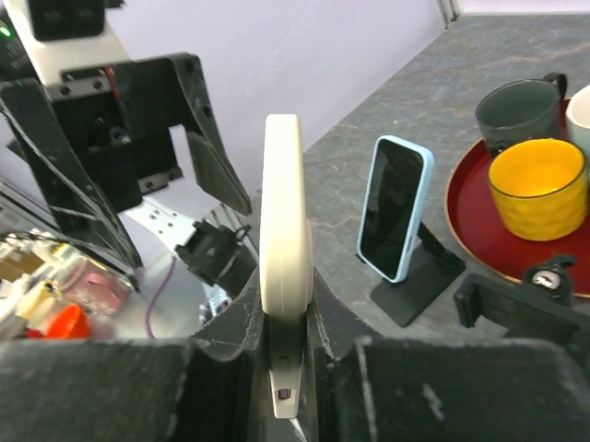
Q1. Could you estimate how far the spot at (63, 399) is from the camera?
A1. 32mm

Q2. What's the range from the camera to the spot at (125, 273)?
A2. 850mm

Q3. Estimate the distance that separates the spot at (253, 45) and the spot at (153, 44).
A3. 200mm

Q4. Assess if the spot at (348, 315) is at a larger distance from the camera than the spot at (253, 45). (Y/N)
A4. N

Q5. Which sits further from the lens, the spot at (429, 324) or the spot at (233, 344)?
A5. The spot at (429, 324)

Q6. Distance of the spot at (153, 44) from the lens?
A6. 693mm

